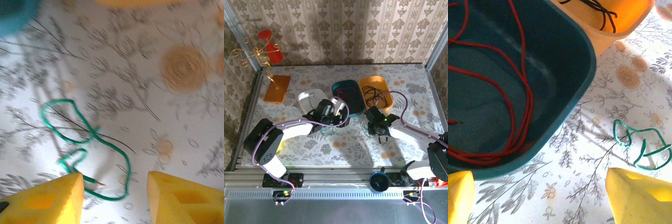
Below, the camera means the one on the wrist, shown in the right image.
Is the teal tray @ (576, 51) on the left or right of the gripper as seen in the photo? right
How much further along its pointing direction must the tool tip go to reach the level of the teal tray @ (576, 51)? 11.0 centimeters
